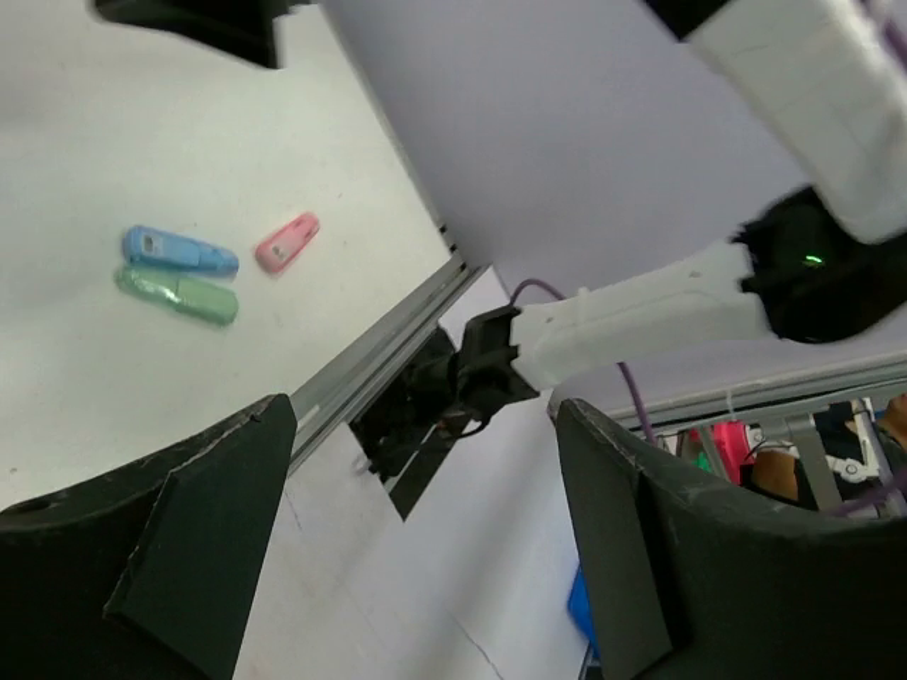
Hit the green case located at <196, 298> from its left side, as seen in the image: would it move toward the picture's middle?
Yes.
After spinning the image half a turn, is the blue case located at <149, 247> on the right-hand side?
Yes.
